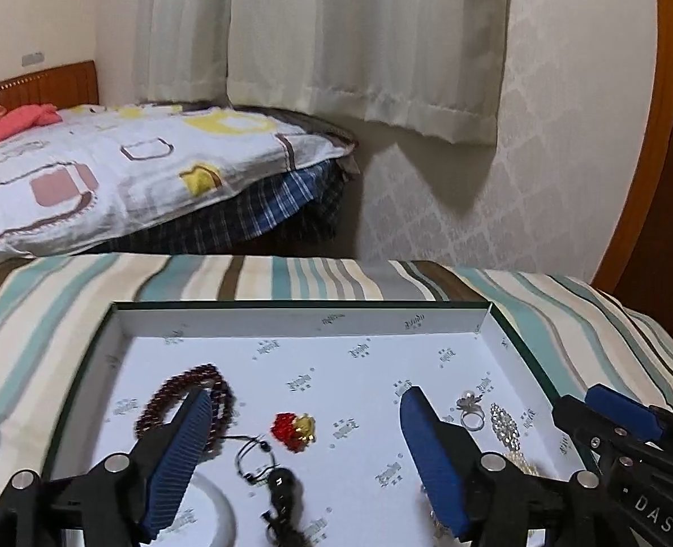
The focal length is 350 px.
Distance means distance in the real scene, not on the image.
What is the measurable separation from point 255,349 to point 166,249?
45.5 cm

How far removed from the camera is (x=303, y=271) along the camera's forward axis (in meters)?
0.39

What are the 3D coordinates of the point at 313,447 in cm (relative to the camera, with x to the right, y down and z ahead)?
(-1.3, 10.7, 19.6)

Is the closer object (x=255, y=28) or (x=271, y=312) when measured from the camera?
(x=271, y=312)

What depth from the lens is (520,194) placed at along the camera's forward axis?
2.396ft

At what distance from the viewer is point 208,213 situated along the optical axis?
67.8 cm

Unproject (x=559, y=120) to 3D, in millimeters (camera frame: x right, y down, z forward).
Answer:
(499, -350, 604)

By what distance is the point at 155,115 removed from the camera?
1.03 meters

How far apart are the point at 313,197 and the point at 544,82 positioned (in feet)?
1.99

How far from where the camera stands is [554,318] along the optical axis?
348mm

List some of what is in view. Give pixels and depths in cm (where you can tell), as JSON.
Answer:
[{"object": "black beaded cord", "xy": [281, 484]}, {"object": "bed", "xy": [81, 179], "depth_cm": 51.0}]

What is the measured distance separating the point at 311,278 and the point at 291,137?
22.90 inches

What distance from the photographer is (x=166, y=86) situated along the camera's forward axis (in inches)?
43.87

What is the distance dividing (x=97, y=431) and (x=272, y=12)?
105.6 cm

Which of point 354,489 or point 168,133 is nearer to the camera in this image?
point 354,489

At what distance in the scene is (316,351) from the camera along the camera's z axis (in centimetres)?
26.8

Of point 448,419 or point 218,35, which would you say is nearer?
point 448,419

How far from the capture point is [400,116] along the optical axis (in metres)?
0.79
